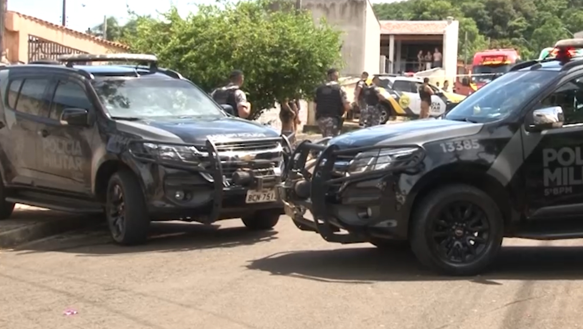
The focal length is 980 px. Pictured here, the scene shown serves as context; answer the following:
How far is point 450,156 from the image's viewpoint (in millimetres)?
7955

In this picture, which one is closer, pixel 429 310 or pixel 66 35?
pixel 429 310

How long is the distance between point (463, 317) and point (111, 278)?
10.6 ft

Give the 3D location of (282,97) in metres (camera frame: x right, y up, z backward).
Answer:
(-0.18, 1.42, -20.64)

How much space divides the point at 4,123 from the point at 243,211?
12.0 feet

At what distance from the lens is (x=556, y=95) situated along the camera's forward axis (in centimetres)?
823

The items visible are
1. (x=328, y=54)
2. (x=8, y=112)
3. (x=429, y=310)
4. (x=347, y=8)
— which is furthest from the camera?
(x=347, y=8)

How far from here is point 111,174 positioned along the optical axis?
1050cm

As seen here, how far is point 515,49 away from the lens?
2619 inches

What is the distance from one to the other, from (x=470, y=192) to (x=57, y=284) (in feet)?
11.6

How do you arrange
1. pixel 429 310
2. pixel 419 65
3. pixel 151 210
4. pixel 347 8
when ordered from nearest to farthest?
pixel 429 310 → pixel 151 210 → pixel 347 8 → pixel 419 65

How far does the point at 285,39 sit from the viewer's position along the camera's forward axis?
20.1 m

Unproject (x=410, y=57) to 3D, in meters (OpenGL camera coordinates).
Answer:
(8.47, 7.61, -69.29)

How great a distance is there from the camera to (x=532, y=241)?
1020 cm

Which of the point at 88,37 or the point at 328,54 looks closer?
the point at 328,54

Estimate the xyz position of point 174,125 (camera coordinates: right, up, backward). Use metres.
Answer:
(-1.22, 0.41, -10.34)

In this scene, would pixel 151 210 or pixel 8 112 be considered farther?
pixel 8 112

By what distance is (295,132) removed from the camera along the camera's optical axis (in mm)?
21575

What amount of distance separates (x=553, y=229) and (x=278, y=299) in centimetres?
247

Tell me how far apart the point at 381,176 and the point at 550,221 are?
1.50 metres

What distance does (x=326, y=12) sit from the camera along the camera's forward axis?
1736 inches

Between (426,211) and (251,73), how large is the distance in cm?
1238

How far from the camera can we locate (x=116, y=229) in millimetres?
10284
